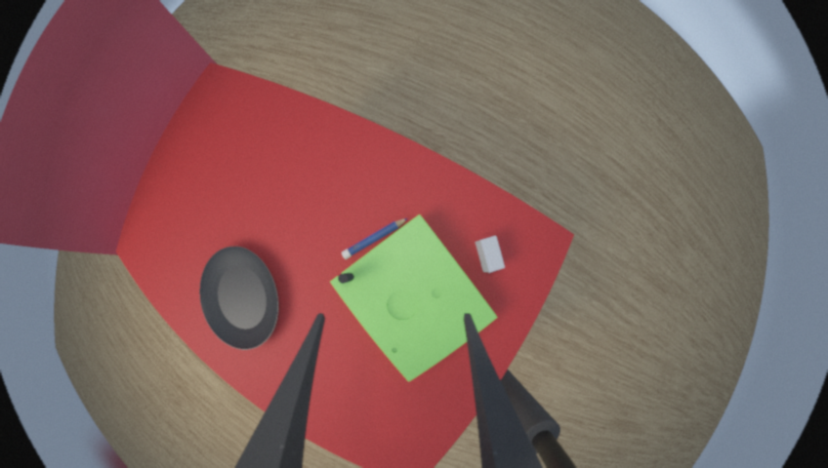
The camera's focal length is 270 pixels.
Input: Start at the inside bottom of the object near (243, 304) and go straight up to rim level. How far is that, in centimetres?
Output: 2.0 cm
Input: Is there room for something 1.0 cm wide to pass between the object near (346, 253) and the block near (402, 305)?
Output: No
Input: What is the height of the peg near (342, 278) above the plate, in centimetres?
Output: 4.4 cm
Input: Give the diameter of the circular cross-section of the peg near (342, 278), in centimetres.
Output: 1.4 cm
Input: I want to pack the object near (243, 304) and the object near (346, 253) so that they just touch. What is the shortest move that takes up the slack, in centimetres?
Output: 13.3 cm
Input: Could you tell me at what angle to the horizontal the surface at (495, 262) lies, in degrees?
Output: 0 deg
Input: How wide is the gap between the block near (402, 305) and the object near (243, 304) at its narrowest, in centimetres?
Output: 10.7 cm
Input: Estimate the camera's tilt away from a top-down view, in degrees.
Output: 6 deg
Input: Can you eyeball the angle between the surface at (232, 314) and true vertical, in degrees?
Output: 90 deg
